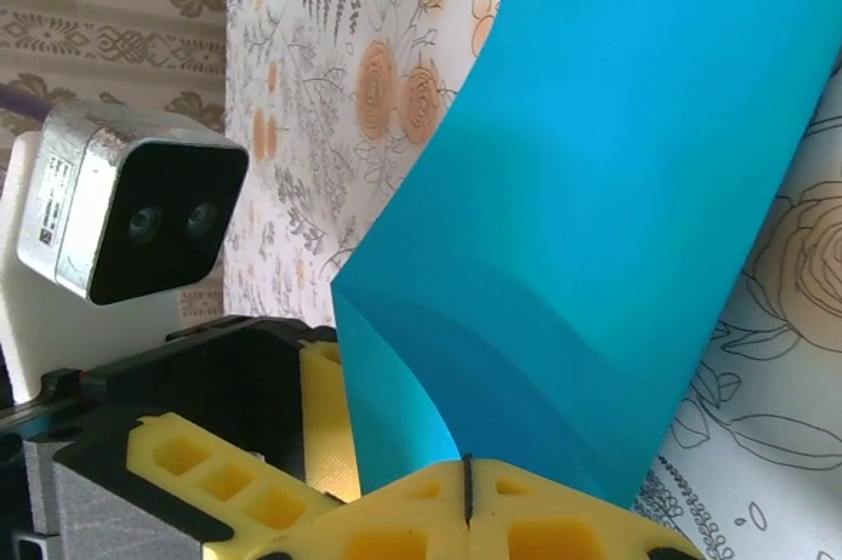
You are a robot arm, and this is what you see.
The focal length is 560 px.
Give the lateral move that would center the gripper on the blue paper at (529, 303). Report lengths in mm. The sideways correction needed to align the end effector with the blue paper at (529, 303) is 14 mm right.
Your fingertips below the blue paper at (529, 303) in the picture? Yes.
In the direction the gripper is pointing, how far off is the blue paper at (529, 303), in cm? Looking down the gripper's axis, the fingertips are behind the blue paper at (529, 303) by 4.0 cm.
